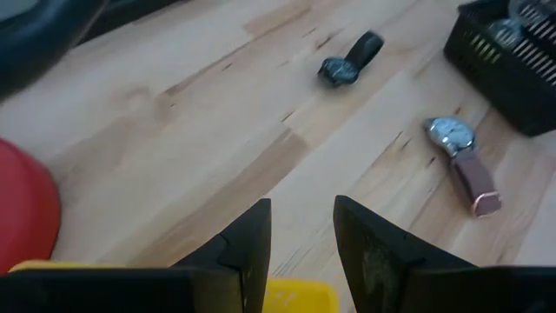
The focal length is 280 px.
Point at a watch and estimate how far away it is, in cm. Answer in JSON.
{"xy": [450, 133], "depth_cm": 24.9}
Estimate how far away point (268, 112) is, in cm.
25.4
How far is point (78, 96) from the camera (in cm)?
23.6
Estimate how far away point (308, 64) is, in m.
0.289
